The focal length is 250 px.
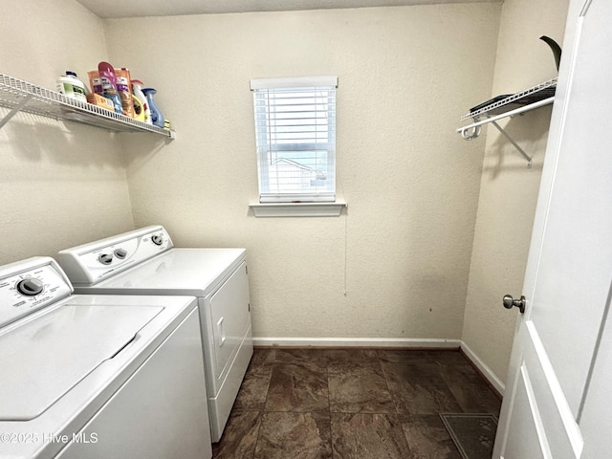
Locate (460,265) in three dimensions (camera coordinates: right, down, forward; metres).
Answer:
(1.18, 0.27, 1.89)

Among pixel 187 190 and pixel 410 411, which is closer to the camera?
pixel 410 411

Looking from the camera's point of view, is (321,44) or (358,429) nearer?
(358,429)

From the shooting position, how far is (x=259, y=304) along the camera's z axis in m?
2.01

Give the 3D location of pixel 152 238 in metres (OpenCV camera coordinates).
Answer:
(-1.02, 0.06, 1.64)

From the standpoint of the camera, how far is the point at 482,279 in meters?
1.75

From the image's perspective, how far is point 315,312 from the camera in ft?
6.60

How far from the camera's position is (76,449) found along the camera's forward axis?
1.66ft

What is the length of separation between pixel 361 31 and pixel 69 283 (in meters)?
2.14

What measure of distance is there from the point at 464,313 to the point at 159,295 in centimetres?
212

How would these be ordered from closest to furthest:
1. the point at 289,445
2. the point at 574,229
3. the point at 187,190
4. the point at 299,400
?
the point at 574,229 < the point at 289,445 < the point at 299,400 < the point at 187,190

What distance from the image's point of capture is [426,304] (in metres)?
1.95

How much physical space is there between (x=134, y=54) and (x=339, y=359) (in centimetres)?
266

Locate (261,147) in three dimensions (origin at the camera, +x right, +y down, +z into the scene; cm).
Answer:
(-32, -60, 180)

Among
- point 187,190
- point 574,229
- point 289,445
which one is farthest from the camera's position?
point 187,190

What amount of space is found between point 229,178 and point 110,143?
0.83 meters

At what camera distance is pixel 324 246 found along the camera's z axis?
75.2 inches

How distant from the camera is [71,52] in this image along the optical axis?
1.46 meters

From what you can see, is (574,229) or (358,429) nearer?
(574,229)

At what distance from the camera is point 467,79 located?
1.64 m

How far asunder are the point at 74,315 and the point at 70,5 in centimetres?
182

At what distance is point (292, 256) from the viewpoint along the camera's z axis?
1.94 metres

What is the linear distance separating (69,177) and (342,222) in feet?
5.63
